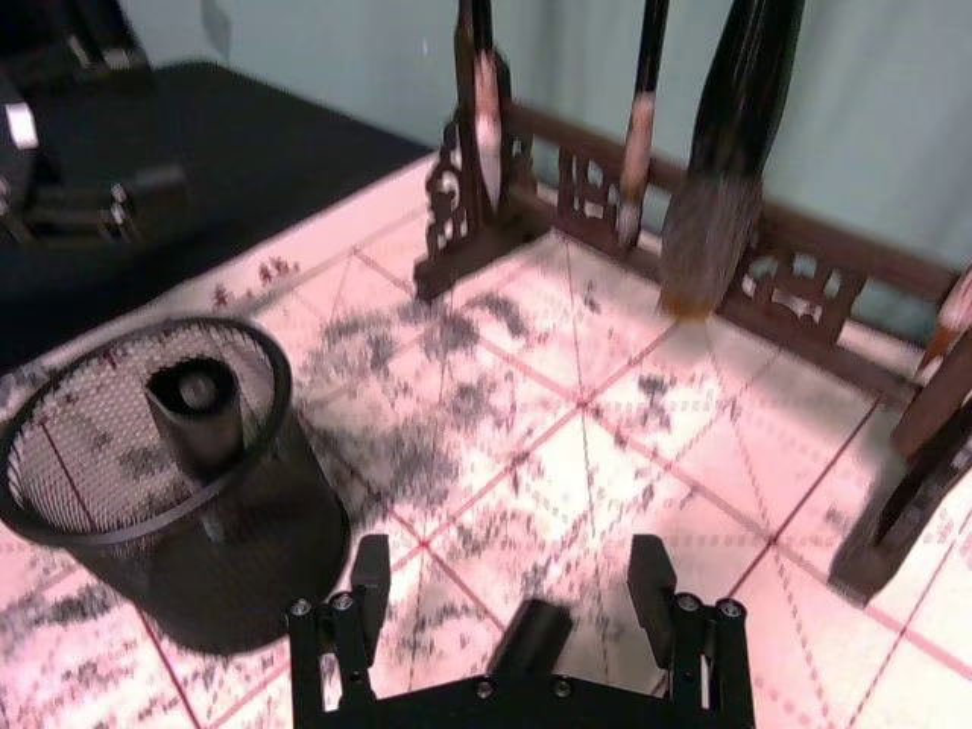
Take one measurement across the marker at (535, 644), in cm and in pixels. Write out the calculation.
Physical size: about 2.1 cm
Edge pixels: (506, 631), (560, 656)
Size in pixels = sqrt((560 - 506)^2 + (656 - 631)^2) = 60 px
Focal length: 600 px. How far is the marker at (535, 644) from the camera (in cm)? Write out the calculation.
Depth = focal length * physical size / size in pixels = 600 * 2.1 / 60 = 21.0 cm
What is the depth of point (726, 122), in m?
0.19
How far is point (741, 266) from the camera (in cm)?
24.1
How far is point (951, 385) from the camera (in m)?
0.19
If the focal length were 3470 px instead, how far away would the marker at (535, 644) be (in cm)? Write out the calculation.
Depth = focal length * physical size / size in pixels = 3470 * 2.1 / 60 = 121.5 cm
